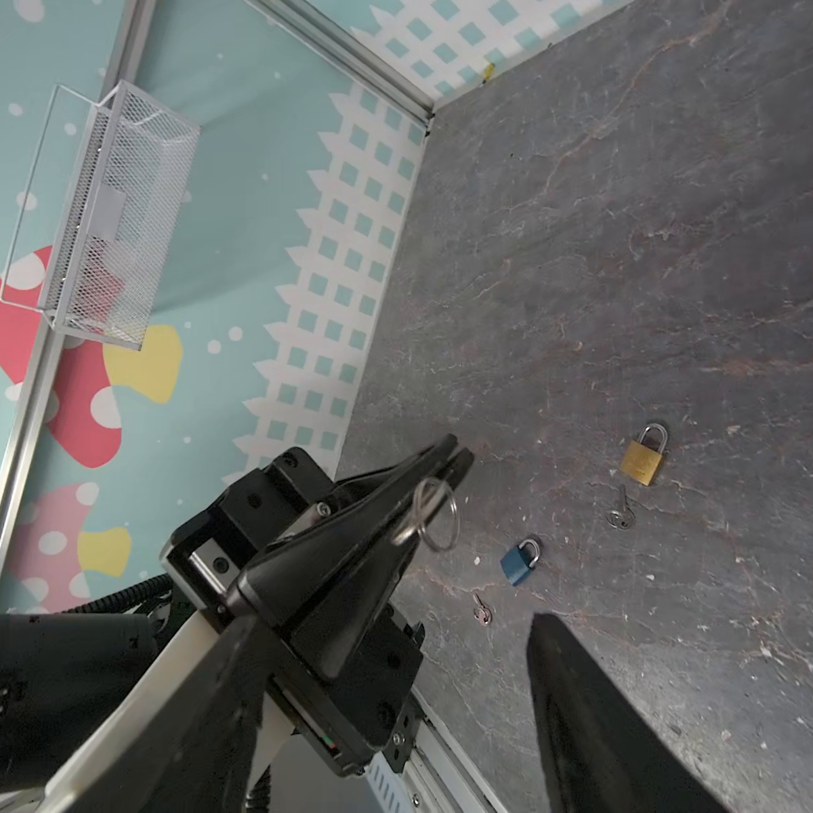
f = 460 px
From the camera's view, the brass padlock near (641,461) is not on which side of the small blue padlock near (519,563): right or left?
left
Which way should I push the small blue padlock near (519,563) to get it farther from the brass padlock near (641,461): right or left, from the camera's view?
left
